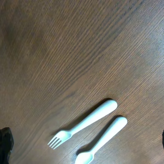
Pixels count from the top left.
Input: To center the gripper on the white spoon at (105, 139), go left or right?
A. left B. right
Output: B.
Input: How far away from the fingertips is the white fork at (85, 123)?
A. 0.100 m B. 0.058 m C. 0.173 m
Output: C.
Input: Could you estimate how far the white spoon at (105, 139) is from the camera?
A. 0.148 m B. 0.280 m
Output: B.
